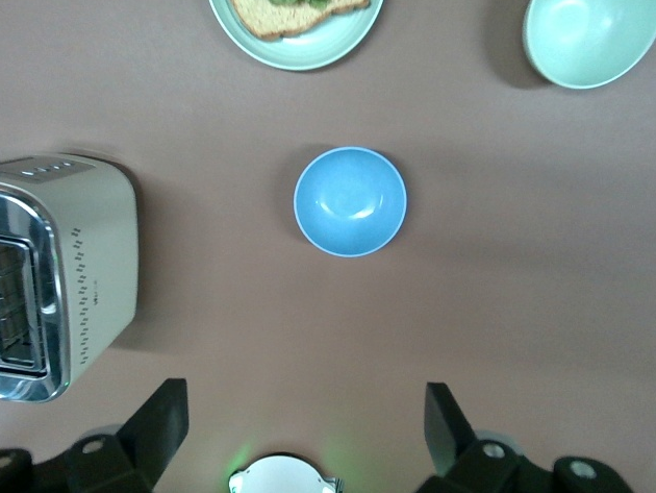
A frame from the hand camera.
Pixel (x=504, y=195) is at a depth of 53 cm.
Of pixel (x=512, y=470) and pixel (x=319, y=471), the lower depth value goes to pixel (x=512, y=470).
Pixel (x=389, y=463) is at a depth of 69 cm.
The distance separating pixel (x=504, y=195) and pixel (x=422, y=292) is roughly 17 cm.
A string stretched from pixel (x=353, y=299) to pixel (x=389, y=463) would measure 32 cm.
